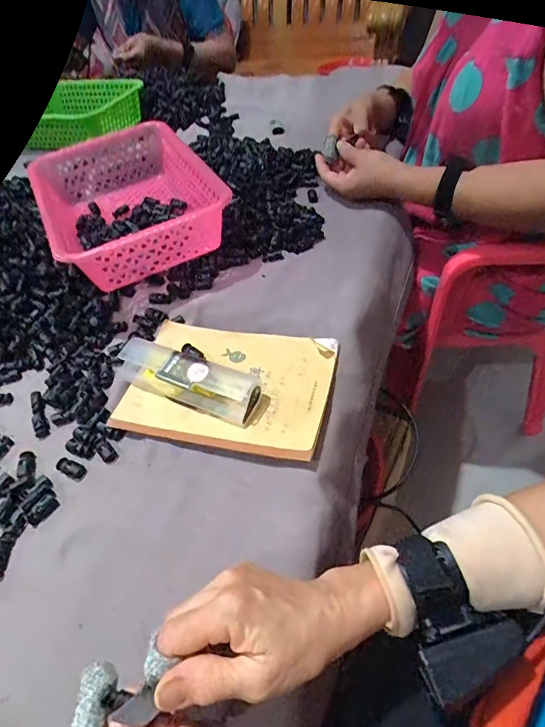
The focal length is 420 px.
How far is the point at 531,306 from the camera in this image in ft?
2.172

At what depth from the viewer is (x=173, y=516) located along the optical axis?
0.364m

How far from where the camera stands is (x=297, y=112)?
790 millimetres

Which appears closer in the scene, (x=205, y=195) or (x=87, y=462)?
(x=87, y=462)

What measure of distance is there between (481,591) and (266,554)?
153 millimetres

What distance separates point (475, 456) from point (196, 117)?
0.970 meters

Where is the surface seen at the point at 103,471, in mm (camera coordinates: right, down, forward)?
(-161, 103, 402)

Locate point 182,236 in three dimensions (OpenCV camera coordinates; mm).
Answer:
(-108, -153, 507)

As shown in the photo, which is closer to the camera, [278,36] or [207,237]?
[207,237]

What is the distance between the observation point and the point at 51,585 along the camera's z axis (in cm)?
34.2

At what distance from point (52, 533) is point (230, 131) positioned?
753 millimetres

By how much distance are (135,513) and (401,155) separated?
2.403 ft

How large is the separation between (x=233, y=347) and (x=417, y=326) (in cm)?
37.5

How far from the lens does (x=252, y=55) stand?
63.21 inches

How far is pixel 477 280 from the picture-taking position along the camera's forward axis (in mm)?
620

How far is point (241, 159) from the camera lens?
639 mm

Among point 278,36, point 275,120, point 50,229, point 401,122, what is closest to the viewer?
point 50,229

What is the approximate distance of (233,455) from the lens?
38.9 cm

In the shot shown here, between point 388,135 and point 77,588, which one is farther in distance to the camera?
point 388,135

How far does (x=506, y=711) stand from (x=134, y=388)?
1.299 feet

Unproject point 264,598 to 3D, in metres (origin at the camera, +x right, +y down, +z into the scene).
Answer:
(-0.005, 0.145, 0.260)

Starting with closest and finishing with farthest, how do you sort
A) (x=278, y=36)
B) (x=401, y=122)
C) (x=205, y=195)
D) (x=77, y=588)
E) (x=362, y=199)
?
(x=77, y=588)
(x=205, y=195)
(x=362, y=199)
(x=401, y=122)
(x=278, y=36)

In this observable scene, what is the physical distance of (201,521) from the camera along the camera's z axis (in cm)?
35.8
